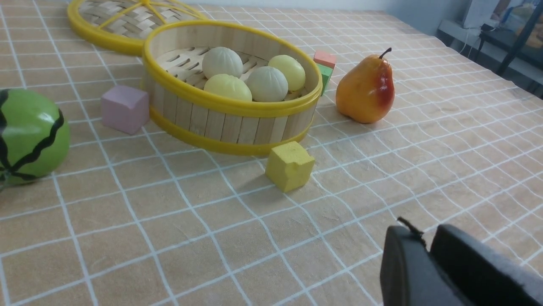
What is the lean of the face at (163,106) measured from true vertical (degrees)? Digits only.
1
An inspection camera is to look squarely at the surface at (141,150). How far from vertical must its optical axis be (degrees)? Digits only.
0
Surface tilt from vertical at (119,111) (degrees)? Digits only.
1
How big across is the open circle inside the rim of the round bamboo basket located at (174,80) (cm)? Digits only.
22
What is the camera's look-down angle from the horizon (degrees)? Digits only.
34
